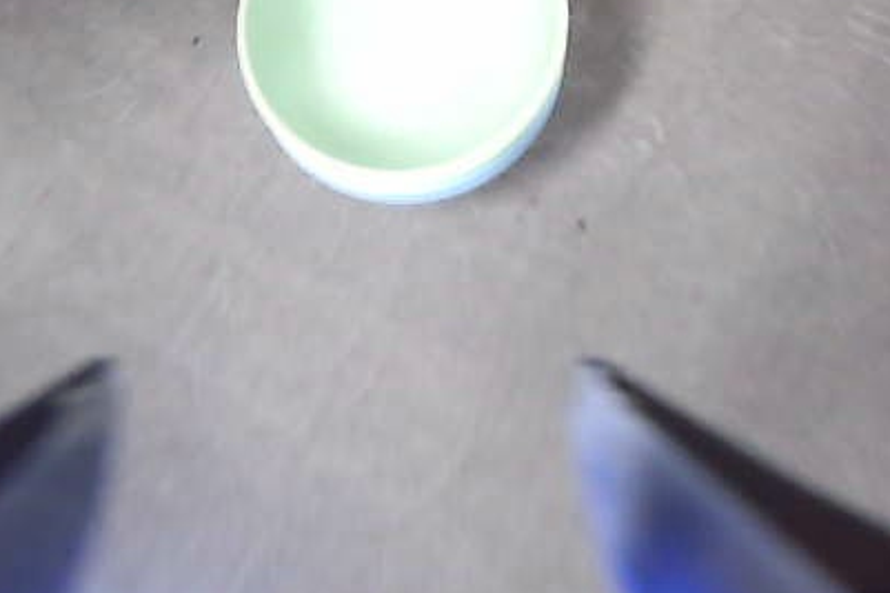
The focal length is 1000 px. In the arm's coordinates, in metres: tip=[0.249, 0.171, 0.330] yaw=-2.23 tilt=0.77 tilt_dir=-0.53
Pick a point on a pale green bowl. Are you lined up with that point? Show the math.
Pale green bowl: at (405, 5)
Where the gripper would land if it went straight down: (428, 534)
Offset right in the image ≈ -0.007 m
Offset up in the image ≈ 0.240 m
Image right, in the arm's axes = (cos(yaw), sin(yaw)) = (cos(-2.23), sin(-2.23)) = (-0.612, -0.790)
Image up, in the arm's axes = (-sin(yaw), cos(yaw)) = (0.790, -0.612)
Move = offset right × image right + offset up × image up = -0.007 × (-0.612, -0.790) + 0.240 × (0.790, -0.612) = (0.194, -0.141) m
Goal = tip + move = (0.249, 0.171) + (0.194, -0.141) = (0.443, 0.030) m
Distance to move = √(0.194² + (-0.141)²) = 0.240 m
Lined up (within 0.02 m)? 0.240 ≥ 0.02, so no
